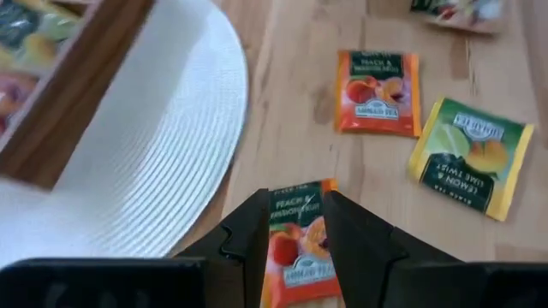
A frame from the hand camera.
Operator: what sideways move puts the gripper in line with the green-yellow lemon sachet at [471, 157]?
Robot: right: 5 in
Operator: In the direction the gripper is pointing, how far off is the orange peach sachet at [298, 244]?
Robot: 2 in
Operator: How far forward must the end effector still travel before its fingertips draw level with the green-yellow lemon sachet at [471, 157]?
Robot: 3 in
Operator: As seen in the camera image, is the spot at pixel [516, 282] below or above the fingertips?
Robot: below
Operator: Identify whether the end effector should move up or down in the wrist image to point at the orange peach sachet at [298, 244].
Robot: down
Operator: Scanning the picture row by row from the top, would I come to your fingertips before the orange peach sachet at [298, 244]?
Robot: yes
